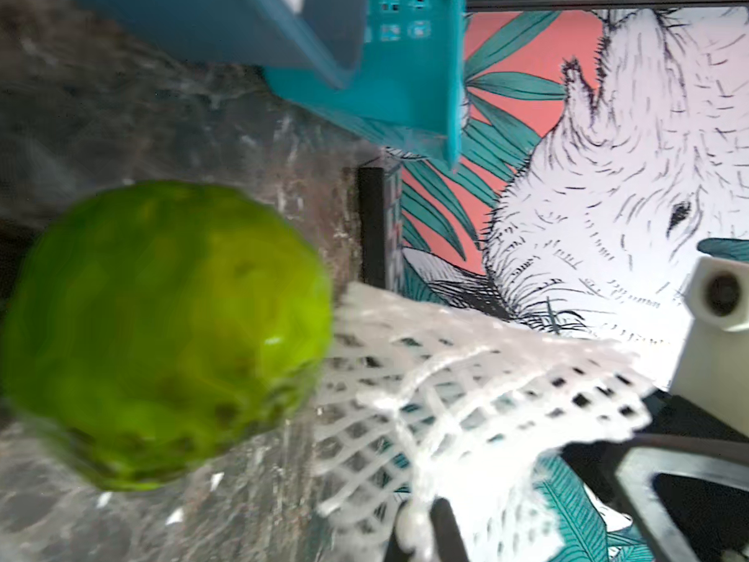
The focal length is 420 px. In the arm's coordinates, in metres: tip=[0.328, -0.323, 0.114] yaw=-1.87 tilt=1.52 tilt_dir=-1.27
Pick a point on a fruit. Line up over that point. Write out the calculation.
Fruit: pixel (166, 333)
Going straight down, the gripper lands at: (16, 509)
Error right in the image: about -0.025 m, ignoring height (the point only appears right of the landing spot because of the viewpoint)
Error up in the image: about 0.039 m
Image right, in the arm's axes = (cos(yaw), sin(yaw)) = (cos(-1.87), sin(-1.87)) = (-0.295, -0.956)
Image up, in the arm's axes = (-sin(yaw), cos(yaw)) = (0.956, -0.295)
Move = error right * image right + error up * image up = -0.025 * (-0.295, -0.956) + 0.039 * (0.956, -0.295) = (0.045, 0.012) m
Target = tip + move = (0.328, -0.323) + (0.045, 0.012) = (0.373, -0.311) m
Distance to move = sqrt(0.045^2 + 0.012^2) = 0.047 m
Lined up before moving (within 0.02 m)? 0.047 >= 0.02, so no
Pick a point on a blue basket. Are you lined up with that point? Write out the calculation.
Blue basket: pixel (398, 105)
Going straight down, the gripper lands at: (16, 509)
Error right in the image: about 0.084 m
Error up in the image: about 0.141 m
Image right, in the arm's axes = (cos(yaw), sin(yaw)) = (cos(-1.87), sin(-1.87)) = (-0.295, -0.956)
Image up, in the arm's axes = (-sin(yaw), cos(yaw)) = (0.956, -0.295)
Move = error right * image right + error up * image up = 0.084 * (-0.295, -0.956) + 0.141 * (0.956, -0.295) = (0.110, -0.122) m
Target = tip + move = (0.328, -0.323) + (0.110, -0.122) = (0.438, -0.445) m
Distance to move = sqrt(0.110^2 + (-0.122)^2) = 0.164 m
Lined up (within 0.02 m)? 0.164 >= 0.02, so no
